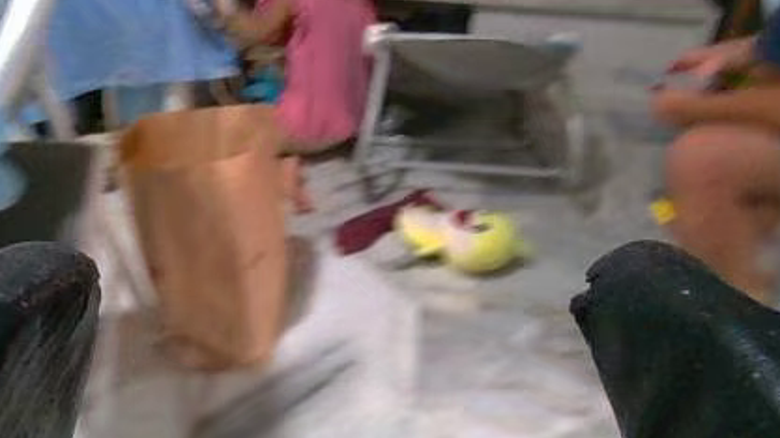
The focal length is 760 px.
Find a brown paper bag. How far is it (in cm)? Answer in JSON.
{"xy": [212, 229], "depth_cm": 104.9}
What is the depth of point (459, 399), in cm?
111.1
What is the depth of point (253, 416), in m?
1.081
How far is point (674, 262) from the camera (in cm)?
8.8
